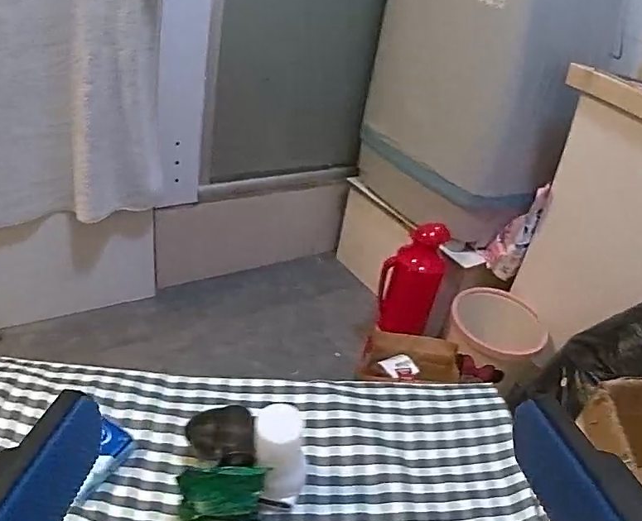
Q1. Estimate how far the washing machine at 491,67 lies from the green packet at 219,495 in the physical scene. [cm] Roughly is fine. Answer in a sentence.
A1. Measured in 3D, the distance from the green packet at 219,495 to the washing machine at 491,67 is 97 centimeters.

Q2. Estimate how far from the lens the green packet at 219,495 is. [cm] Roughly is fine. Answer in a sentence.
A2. The camera sees the green packet at 219,495 at a depth of 32 centimeters.

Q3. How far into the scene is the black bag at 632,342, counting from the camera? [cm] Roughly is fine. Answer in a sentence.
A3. Looking through the camera, the black bag at 632,342 is about 82 centimeters away.

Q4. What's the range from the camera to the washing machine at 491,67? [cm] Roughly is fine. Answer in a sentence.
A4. By my estimate, the washing machine at 491,67 is 98 centimeters from the camera.

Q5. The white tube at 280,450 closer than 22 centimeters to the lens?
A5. No

